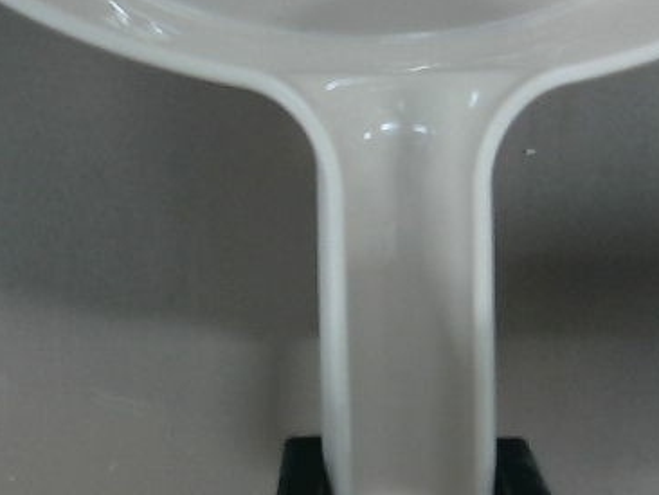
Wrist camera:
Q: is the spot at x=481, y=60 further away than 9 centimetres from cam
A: yes
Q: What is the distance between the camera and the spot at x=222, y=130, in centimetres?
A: The spot at x=222, y=130 sits about 21.1 centimetres away.
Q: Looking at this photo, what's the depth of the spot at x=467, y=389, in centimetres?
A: I'd estimate 15.0 centimetres.
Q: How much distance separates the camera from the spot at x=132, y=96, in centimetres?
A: Its depth is about 21.0 centimetres.
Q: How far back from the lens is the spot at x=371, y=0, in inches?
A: It's 7.8 inches away.
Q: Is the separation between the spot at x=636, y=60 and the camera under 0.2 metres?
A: yes
